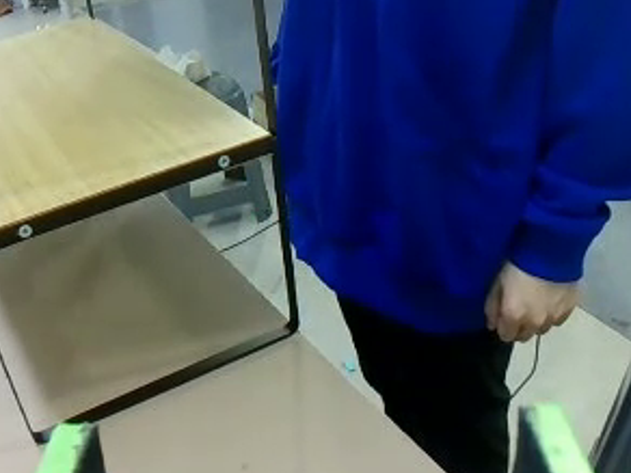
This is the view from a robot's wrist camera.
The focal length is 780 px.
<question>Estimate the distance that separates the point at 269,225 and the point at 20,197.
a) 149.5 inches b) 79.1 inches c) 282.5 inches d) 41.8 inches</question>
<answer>b)</answer>
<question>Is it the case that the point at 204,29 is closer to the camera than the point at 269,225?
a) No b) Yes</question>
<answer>a)</answer>
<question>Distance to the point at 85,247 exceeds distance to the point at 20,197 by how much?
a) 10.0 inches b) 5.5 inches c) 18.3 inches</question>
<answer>a)</answer>
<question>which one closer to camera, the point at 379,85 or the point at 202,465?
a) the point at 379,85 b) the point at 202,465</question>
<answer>b)</answer>
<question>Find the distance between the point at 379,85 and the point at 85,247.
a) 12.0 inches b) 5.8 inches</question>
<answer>a)</answer>
